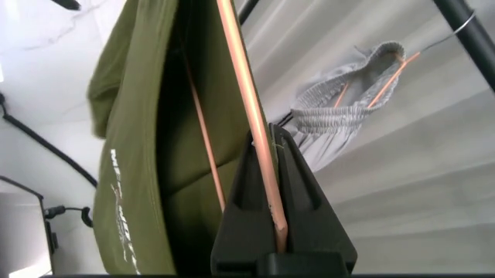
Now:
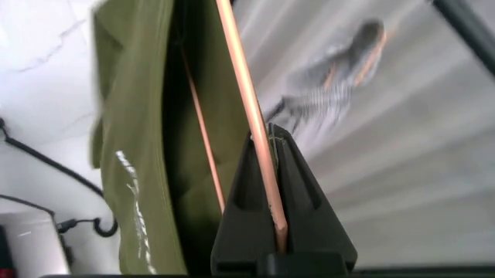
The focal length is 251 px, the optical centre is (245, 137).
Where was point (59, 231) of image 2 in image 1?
[46, 216]
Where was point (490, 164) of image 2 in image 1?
[491, 200]
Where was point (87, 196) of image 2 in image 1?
[80, 184]
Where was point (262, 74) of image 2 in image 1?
[268, 83]
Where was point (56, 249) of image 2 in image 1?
[41, 235]
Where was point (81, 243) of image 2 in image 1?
[67, 231]
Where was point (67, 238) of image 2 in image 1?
[53, 224]
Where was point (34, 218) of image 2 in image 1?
[22, 201]
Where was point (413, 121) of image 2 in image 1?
[417, 147]
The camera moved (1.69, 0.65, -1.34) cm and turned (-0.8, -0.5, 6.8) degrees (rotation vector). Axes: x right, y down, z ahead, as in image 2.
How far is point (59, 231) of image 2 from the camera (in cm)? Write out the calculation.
Match in image 1: (46, 216)
Lens distortion: small
Corrected for the turn = (46, 216) rotated by (0.8, 0.5, -6.8) degrees = (61, 234)
Parallax in y = 234 - 231 = 3 px, too small to triangulate
Depth ~ 74.5 cm
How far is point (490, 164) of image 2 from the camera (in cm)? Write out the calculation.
Match in image 1: (491, 200)
Lens distortion: too large to triangulate
Depth ~ 79.2 cm
